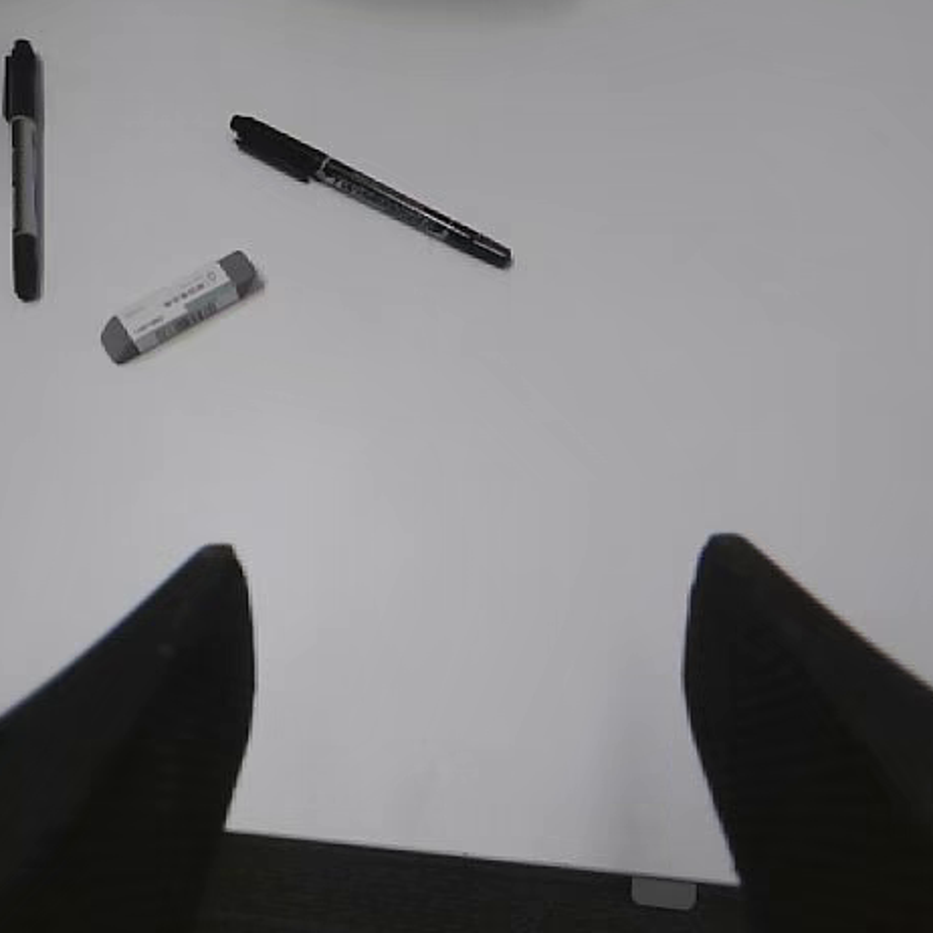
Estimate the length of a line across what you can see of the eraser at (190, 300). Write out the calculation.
Physical size ≈ 6.5 cm
Edge pixels: (103, 349), (254, 266)
Size in pixels = √((254 − 103)² + (349 − 266)²) = 172 px
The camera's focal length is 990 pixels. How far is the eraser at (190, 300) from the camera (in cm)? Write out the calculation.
Distance from the camera = focal length × physical size ÷ size in pixels = 990 × 6.5 ÷ 172 = 37.4 cm
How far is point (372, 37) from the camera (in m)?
0.464
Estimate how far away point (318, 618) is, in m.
0.339
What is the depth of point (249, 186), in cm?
42.5
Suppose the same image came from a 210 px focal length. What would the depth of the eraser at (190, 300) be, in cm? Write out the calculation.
Distance from the camera = focal length × physical size ÷ size in pixels = 210 × 6.5 ÷ 172 = 7.9 cm
